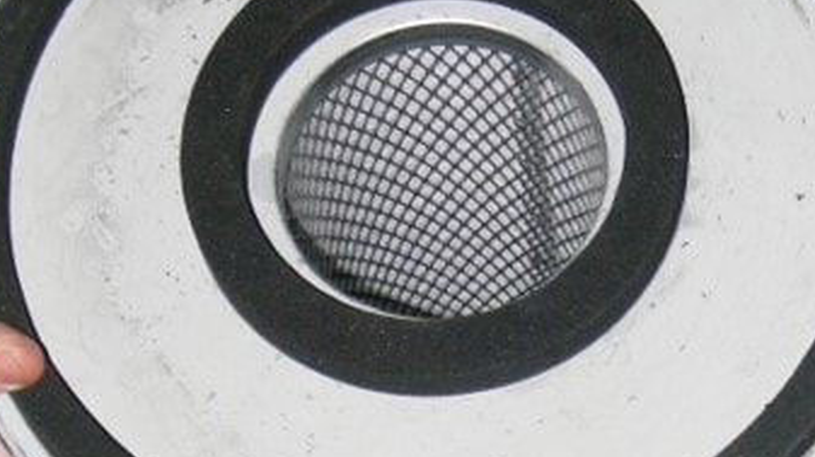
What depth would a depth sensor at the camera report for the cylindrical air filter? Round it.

Roughly 105 centimetres from the viewpoint.

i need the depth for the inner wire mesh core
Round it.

119 centimetres from the camera.

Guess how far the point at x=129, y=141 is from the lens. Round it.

Roughly 108 centimetres from the viewpoint.

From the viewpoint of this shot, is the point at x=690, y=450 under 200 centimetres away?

yes

